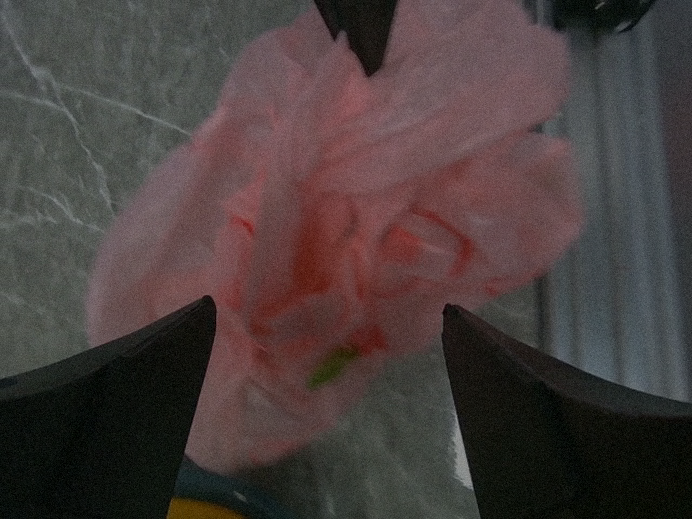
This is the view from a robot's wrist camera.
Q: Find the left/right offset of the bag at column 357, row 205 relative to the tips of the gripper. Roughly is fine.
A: The lateral move that lines the hand up with the bag at column 357, row 205 is 1 cm right.
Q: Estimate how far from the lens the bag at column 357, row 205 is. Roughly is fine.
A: Measured from the camera, the bag at column 357, row 205 is 18 cm away.
